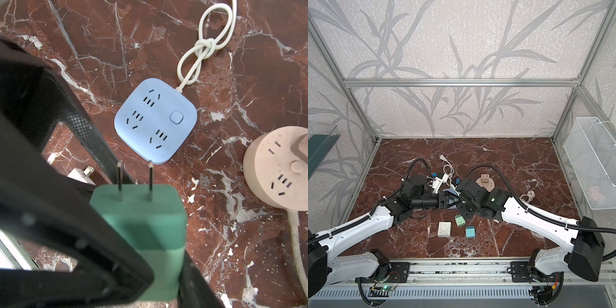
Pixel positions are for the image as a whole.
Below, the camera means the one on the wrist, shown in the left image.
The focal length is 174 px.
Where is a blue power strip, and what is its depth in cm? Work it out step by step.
Location: (156, 123)
Endpoints: (132, 149), (178, 91)
Apparent span = sqrt((178 - 132)^2 + (149 - 91)^2) = 74 px
Real span: about 10.1 cm
Depth = focal length * real span / apparent span = 174 * 10.1 / 74 = 23.7 cm
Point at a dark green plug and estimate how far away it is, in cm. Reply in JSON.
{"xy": [138, 221], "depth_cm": 6.5}
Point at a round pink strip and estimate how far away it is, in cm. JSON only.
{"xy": [290, 173], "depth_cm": 21.8}
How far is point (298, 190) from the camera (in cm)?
21.4
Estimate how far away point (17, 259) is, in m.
0.259
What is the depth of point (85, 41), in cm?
30.6
